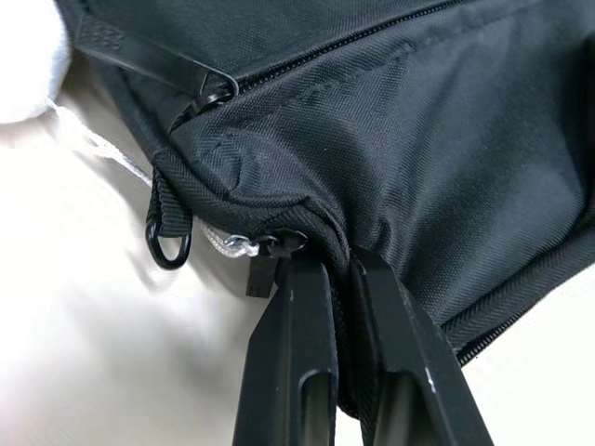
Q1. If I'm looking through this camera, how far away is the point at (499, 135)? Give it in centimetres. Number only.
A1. 12.4

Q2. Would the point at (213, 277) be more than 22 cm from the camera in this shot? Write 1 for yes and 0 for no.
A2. 0

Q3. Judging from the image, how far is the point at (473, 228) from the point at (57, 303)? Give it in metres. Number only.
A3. 0.120

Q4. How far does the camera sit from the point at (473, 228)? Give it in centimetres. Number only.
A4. 10.4

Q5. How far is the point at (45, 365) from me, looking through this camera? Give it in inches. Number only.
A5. 3.8

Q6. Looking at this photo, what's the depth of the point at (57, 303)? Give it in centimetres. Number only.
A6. 10.2

